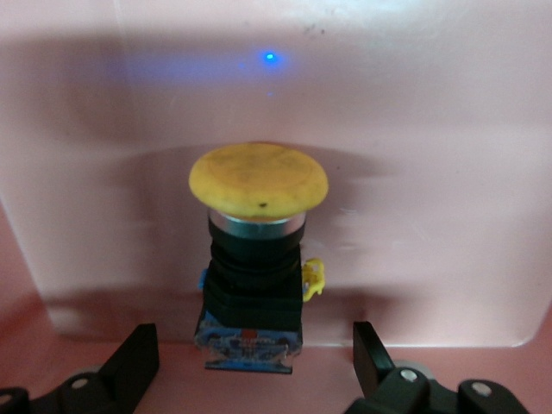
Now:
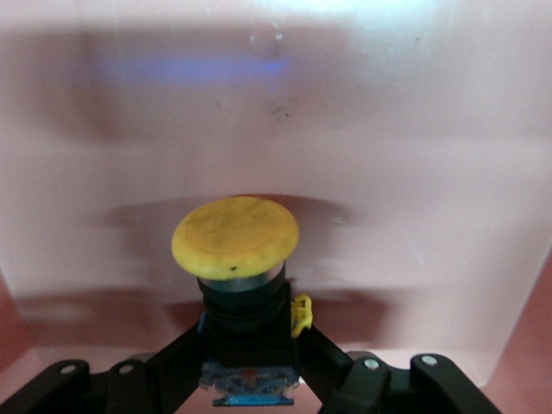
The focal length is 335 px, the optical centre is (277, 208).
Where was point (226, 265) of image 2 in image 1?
[255, 200]
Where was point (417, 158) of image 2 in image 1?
[459, 81]
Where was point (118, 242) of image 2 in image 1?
[131, 198]
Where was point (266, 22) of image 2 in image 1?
out of view
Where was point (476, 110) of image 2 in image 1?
[528, 18]
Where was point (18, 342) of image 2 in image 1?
[28, 317]
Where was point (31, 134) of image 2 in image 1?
[31, 75]
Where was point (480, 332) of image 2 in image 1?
[526, 284]
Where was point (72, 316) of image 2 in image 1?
[83, 287]
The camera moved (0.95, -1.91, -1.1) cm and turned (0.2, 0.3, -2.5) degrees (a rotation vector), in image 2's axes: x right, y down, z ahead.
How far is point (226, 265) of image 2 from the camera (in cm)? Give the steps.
Match in image 1: (255, 200)
Lens distortion: small
Without the rotation = (255, 200) rotated by (-0.2, -0.3, 2.5) degrees = (254, 200)
Parallax in y = 200 - 265 = -65 px
Pixels from centre = 200 - 208 = -8 px
Depth = (focal length * move down - pixels from centre * move ahead) / parallax = (335 * (-1.91) - (-8) * (-1.1)) / (-65) = (-639.85 - 8.8) / (-65) = -648.65 / (-65) = 10.0 cm
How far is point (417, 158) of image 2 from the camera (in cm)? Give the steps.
Match in image 1: (459, 81)
Lens distortion: small
Without the rotation = (459, 81) rotated by (-0.2, -0.3, 2.5) degrees = (462, 91)
Parallax in y = 91 - 158 = -67 px
Pixels from centre = 91 - 208 = -117 px
Depth = (focal length * move down - pixels from centre * move ahead) / parallax = (335 * (-1.91) - (-117) * (-1.1)) / (-67) = (-639.85 - 128.7) / (-67) = -768.55 / (-67) = 11.5 cm
